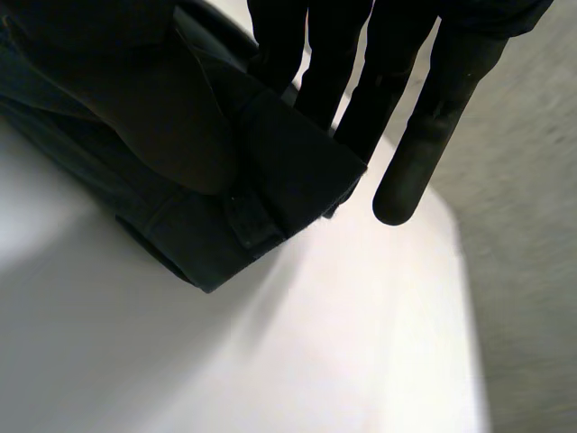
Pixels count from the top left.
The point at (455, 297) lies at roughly 17.1 in from the camera.
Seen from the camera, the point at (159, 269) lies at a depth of 7.4 in.
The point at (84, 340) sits 5.7 in from the camera.
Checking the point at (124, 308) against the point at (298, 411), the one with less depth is the point at (124, 308).
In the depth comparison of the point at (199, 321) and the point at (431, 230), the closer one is the point at (199, 321).
